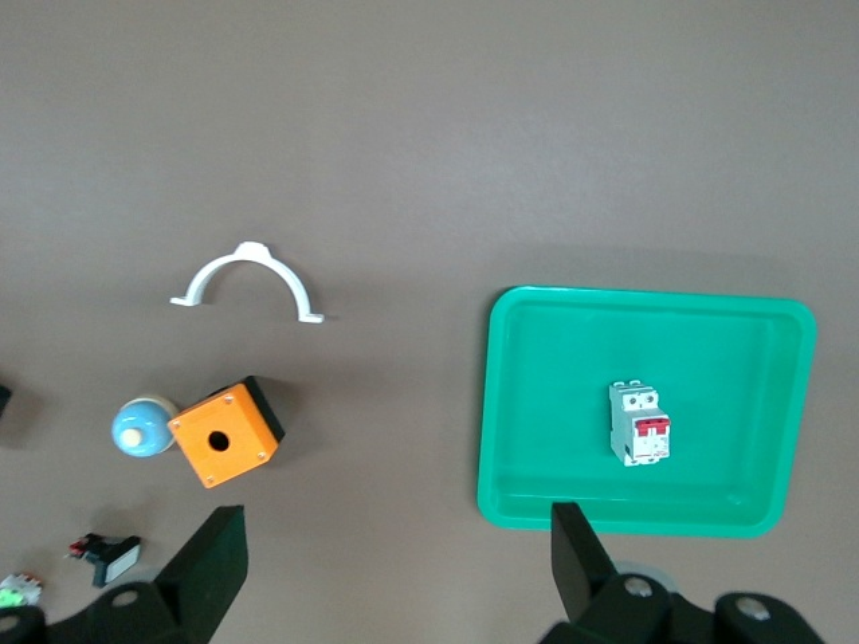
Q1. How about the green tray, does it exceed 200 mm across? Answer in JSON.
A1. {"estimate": true}

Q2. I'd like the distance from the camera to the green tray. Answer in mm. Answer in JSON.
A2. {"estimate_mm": 556}

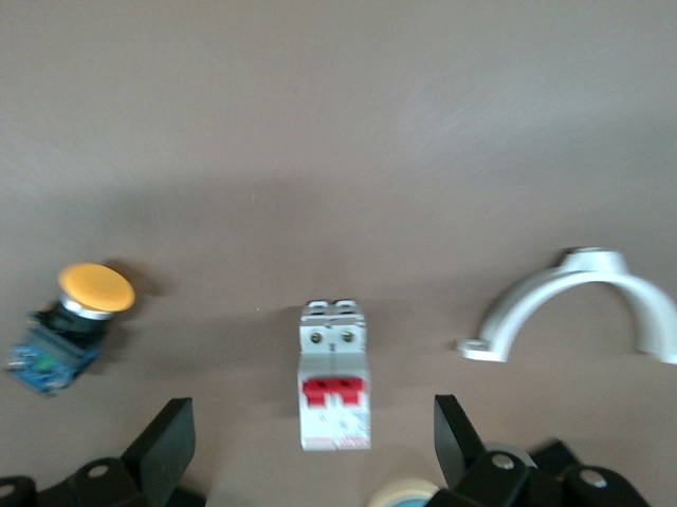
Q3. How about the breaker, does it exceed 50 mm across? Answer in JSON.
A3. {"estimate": false}

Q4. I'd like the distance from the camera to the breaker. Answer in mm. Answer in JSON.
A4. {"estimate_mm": 207}

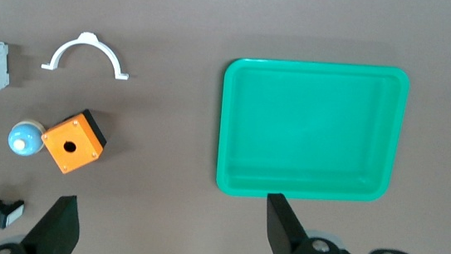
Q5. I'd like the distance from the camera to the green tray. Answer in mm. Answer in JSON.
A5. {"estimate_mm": 580}

